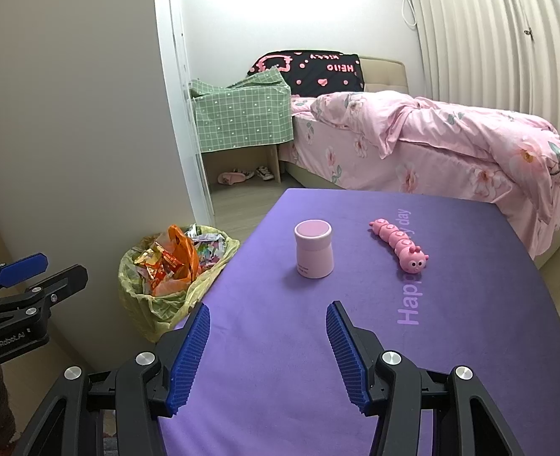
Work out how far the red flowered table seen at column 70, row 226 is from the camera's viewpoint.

Not in the image

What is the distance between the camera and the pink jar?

Roughly 337 millimeters

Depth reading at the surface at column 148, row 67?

Roughly 361 millimeters

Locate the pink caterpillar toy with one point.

column 400, row 244

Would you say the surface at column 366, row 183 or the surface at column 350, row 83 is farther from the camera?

The surface at column 350, row 83

